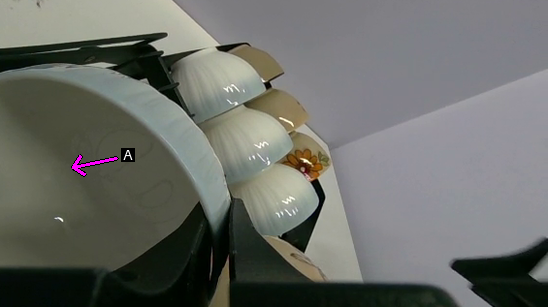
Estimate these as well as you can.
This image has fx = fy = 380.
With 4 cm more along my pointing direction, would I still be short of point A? No
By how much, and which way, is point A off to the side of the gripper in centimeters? 6.5 to the left
